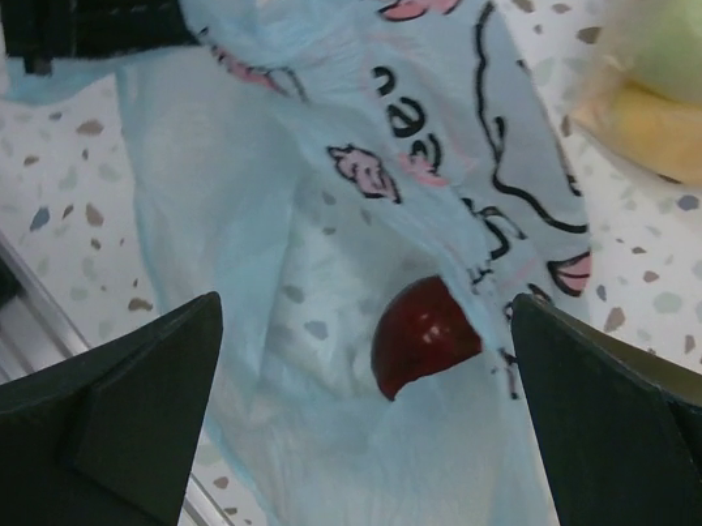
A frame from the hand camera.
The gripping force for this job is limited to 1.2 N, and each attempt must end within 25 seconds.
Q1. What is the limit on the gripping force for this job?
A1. The gripping force is limited to 1.2 N.

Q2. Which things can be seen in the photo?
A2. Thin pale blue printed sheet or bag, dark red object, yellow and green item, black item, speckled surface, metallic strip, dark gripper jaws

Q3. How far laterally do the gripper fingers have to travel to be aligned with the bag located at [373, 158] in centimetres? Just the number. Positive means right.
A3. 0.3

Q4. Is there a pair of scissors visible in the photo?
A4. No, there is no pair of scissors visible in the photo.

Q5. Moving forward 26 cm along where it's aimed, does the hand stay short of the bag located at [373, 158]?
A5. No.

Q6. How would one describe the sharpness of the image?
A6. The image is somewhat soft and lacks fine detail.

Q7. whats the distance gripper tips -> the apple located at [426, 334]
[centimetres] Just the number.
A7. 16.4

